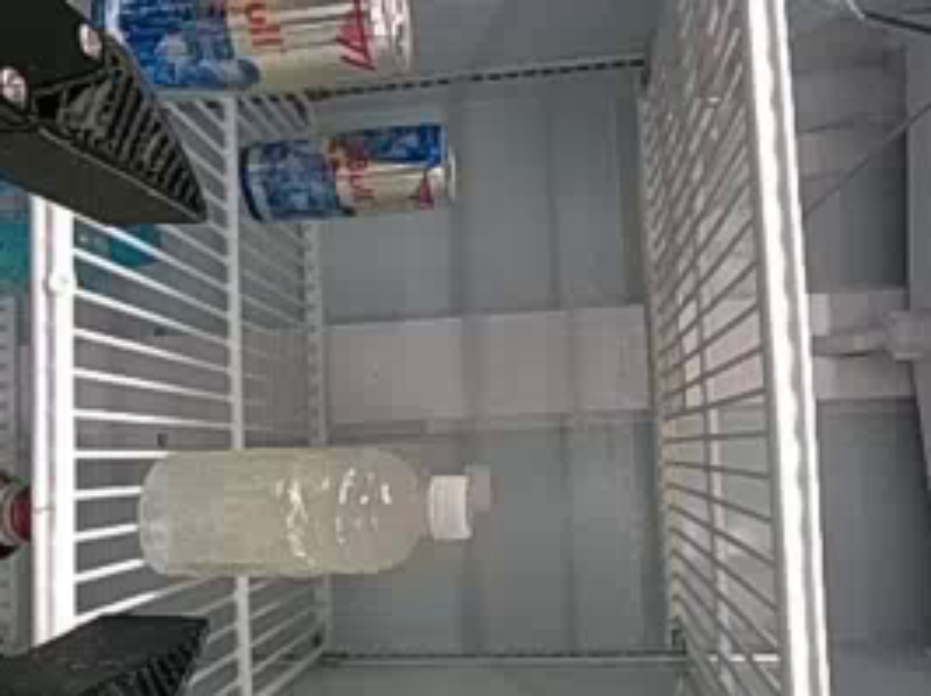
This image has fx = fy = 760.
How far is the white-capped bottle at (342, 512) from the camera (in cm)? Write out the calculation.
Physical size ≈ 14.8 cm
Edges: (141, 512), (470, 512)
Size in pixels = 470 − 141 = 329 px
Depth = focal length × physical size ÷ size in pixels = 760 × 14.8 ÷ 329 = 34.2 cm
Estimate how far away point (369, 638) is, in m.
0.633
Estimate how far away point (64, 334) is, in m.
0.300
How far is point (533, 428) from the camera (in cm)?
62.5
